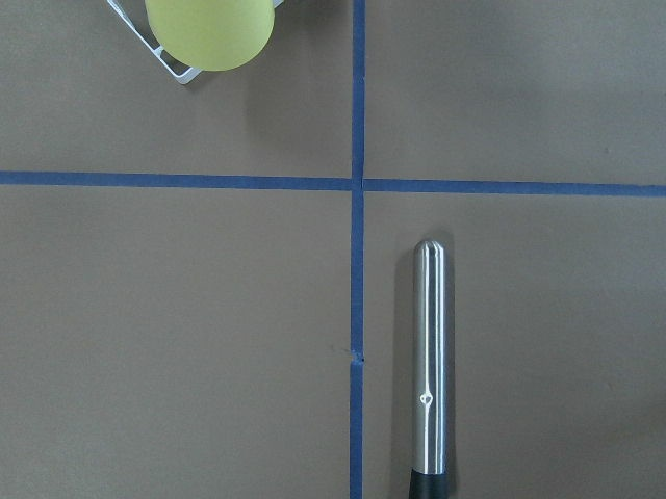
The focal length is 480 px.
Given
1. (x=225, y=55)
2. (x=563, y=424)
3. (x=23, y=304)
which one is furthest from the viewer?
(x=563, y=424)

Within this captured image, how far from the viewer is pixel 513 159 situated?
0.388 meters

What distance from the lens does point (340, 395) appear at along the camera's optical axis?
37.4 centimetres

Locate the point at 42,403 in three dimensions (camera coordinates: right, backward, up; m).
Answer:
(-0.216, -0.357, -0.112)

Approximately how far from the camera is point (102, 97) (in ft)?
1.196

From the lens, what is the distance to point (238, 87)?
372 mm

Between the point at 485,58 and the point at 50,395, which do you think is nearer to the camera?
the point at 50,395

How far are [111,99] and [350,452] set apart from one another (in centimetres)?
32.5

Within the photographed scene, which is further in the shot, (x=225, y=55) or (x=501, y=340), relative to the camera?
(x=501, y=340)

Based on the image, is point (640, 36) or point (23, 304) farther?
point (640, 36)

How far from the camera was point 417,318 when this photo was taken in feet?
1.215

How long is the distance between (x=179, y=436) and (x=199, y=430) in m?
0.015

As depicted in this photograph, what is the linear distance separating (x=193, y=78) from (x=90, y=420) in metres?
0.269

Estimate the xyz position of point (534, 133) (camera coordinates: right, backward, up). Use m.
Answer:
(0.162, -0.390, 0.096)

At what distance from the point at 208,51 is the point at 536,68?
10.38 inches

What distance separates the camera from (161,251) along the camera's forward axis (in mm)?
366

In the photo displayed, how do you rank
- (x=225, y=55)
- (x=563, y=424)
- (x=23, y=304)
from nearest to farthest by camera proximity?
(x=225, y=55), (x=23, y=304), (x=563, y=424)

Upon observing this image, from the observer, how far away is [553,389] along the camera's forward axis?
0.387m

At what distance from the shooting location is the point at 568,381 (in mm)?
388

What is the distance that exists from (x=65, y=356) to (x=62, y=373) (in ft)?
0.043

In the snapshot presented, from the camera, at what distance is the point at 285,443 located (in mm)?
370

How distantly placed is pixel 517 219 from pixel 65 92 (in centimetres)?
36.2

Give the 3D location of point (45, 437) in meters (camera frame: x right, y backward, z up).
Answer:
(-0.213, -0.357, -0.137)
